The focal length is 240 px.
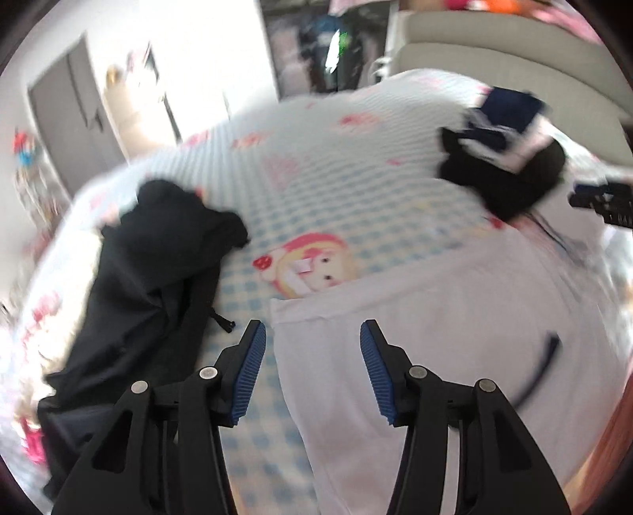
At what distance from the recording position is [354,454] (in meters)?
0.144

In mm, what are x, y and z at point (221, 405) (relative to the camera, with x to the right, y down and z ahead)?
(-28, 45, 65)

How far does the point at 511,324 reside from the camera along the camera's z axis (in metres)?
0.186

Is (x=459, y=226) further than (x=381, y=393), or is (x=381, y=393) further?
(x=459, y=226)

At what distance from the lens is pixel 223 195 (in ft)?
1.506

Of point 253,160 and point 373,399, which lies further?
point 253,160

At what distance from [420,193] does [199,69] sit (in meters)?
1.713

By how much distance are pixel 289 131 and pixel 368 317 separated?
2.036 feet

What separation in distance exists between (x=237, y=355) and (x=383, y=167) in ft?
1.430

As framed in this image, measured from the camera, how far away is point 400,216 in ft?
1.078

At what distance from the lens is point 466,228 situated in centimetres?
29.3

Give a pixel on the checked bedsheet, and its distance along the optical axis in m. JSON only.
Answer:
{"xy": [336, 190], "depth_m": 0.395}

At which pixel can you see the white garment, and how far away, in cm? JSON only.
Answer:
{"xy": [435, 337], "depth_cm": 19.9}

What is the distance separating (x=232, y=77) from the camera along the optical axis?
126.0 cm

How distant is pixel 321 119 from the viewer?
0.681 metres

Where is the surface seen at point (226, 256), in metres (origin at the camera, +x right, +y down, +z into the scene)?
(-0.121, -0.010, 0.334)

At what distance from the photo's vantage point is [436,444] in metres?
0.043

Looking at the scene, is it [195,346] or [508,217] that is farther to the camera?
[508,217]

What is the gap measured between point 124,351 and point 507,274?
0.467m
